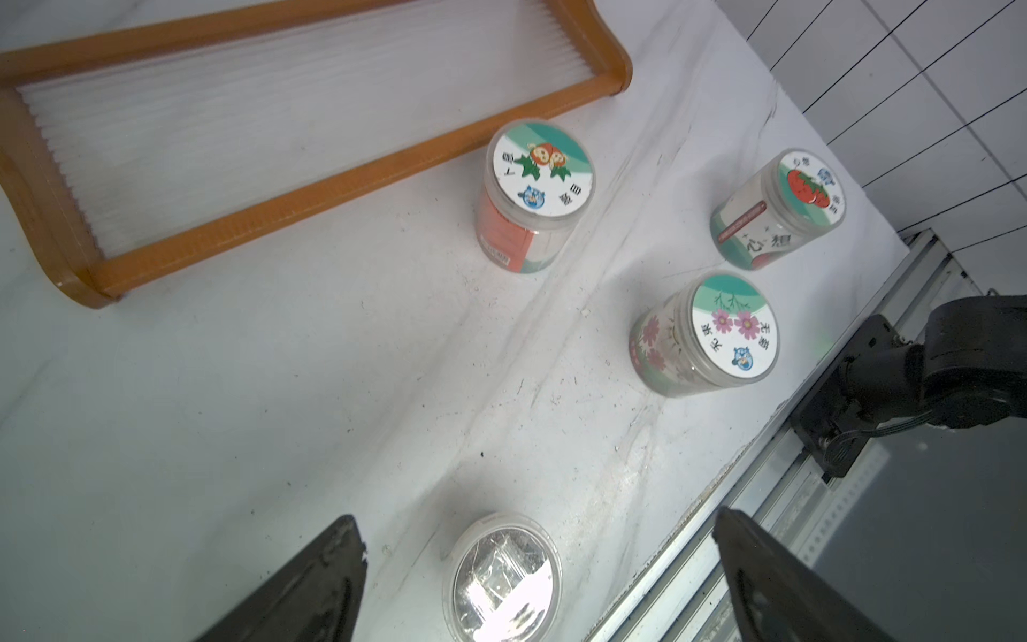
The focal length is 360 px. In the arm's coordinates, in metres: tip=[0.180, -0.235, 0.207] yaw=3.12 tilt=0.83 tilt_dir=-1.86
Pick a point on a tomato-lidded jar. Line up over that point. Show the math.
Tomato-lidded jar: pixel (786, 208)
Going straight down, the gripper lands at: (460, 478)
Error right in the image ≈ 0.263 m
Error up in the image ≈ 0.208 m
Image right, in the arm's axes = (cos(yaw), sin(yaw)) = (cos(3.12), sin(3.12)) = (-1.000, 0.022)
Image up, in the arm's axes = (-sin(yaw), cos(yaw)) = (-0.022, -1.000)
Move = error right · image right + error up · image up = 0.263 · (-1.000, 0.022) + 0.208 · (-0.022, -1.000) = (-0.268, -0.202) m
Target = tip + move = (0.180, -0.235) + (-0.268, -0.202) = (-0.088, -0.437) m
Length of the move = √((-0.268)² + (-0.202)²) = 0.336 m
Lined up before moving (within 0.02 m)? 0.336 ≥ 0.02, so no
